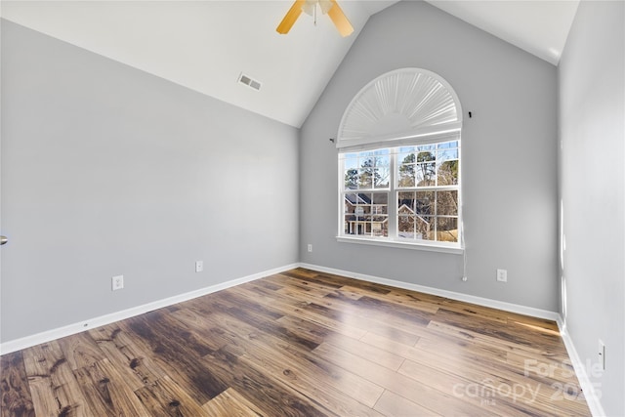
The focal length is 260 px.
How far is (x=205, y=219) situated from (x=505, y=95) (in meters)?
3.49

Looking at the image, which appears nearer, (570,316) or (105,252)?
(570,316)

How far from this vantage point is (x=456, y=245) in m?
2.93

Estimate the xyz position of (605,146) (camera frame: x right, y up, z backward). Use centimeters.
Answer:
(137, 29, -120)

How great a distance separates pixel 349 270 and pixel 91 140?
3.25m

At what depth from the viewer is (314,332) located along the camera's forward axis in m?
2.19

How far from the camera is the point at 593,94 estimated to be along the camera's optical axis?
1400 mm

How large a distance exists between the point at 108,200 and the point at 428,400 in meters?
2.90

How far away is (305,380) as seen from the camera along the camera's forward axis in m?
1.60

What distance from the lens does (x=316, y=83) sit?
3814 millimetres

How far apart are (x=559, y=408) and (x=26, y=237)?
3622 mm

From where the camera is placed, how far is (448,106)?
2.90 metres

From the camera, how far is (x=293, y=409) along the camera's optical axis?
1377 millimetres

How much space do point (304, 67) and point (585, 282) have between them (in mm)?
3501

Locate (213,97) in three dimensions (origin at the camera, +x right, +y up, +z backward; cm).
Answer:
(-120, 135, -312)

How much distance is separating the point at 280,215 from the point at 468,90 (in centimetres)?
288

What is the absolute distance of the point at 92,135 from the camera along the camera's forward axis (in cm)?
225

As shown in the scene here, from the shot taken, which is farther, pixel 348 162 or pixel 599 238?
pixel 348 162

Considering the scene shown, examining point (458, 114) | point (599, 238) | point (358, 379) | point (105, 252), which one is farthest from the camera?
point (458, 114)

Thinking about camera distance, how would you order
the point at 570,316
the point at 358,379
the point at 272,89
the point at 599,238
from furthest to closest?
1. the point at 272,89
2. the point at 570,316
3. the point at 358,379
4. the point at 599,238

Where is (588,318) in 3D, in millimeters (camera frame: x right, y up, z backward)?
(1578, -631, -1474)

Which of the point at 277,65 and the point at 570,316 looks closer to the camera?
the point at 570,316

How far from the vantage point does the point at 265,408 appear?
1.38 m
